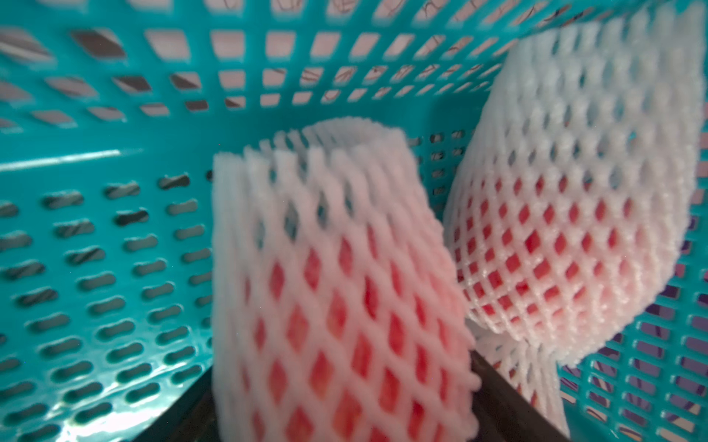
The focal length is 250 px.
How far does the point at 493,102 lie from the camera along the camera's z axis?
0.091m

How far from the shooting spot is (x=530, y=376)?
104mm

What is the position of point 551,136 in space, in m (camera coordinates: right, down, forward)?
(0.064, -0.024, 0.079)

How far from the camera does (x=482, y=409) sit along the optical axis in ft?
0.220

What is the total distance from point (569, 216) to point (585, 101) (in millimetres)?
32

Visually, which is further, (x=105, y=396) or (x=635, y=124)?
(x=105, y=396)

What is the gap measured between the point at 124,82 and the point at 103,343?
0.087 m

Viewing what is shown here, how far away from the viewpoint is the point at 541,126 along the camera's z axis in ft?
0.261

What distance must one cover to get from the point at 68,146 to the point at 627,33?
0.524 ft

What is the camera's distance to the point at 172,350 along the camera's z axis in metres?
0.101

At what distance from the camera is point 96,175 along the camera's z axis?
7.8 cm

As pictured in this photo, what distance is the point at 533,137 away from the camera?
81mm

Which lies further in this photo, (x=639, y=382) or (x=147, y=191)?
(x=639, y=382)

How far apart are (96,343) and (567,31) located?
18.1 cm

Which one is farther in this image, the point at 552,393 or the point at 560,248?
the point at 552,393

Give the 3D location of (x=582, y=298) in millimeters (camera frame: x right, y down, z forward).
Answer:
(79, 26, 83)

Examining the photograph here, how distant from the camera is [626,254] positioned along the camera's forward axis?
0.077m

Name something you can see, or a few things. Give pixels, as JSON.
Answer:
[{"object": "netted apple", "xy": [336, 305]}]
